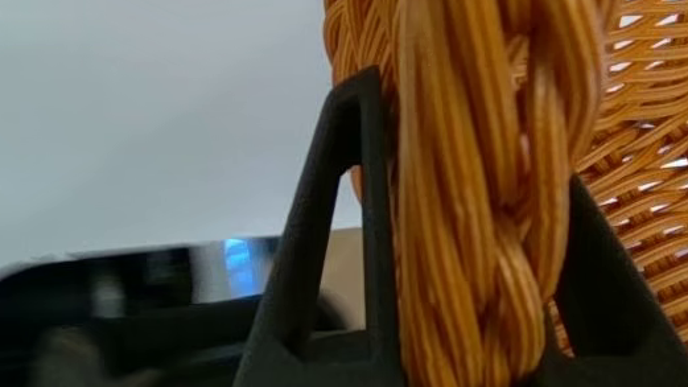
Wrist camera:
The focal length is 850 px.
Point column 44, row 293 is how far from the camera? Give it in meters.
0.317
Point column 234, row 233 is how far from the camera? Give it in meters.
0.356
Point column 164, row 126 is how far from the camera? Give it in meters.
0.324
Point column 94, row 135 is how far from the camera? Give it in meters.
0.310
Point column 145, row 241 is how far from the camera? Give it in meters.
0.335
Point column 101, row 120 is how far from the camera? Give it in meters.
0.309
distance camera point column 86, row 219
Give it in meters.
0.317
